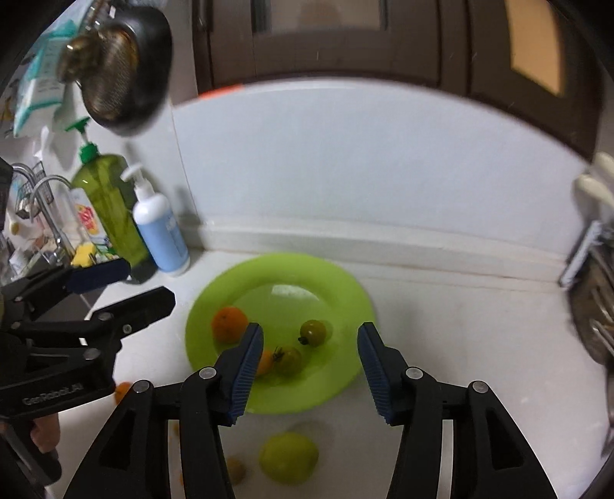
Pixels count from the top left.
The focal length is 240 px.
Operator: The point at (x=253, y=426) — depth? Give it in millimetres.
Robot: About 185 millimetres
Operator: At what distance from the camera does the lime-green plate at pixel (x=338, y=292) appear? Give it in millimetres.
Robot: About 293 millimetres
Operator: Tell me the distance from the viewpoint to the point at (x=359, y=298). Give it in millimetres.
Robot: About 278 millimetres
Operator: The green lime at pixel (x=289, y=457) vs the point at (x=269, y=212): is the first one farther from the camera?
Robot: No
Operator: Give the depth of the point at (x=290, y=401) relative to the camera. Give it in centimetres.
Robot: About 19 centimetres
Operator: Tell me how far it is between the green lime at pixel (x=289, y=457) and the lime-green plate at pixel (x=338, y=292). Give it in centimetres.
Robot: About 20 centimetres
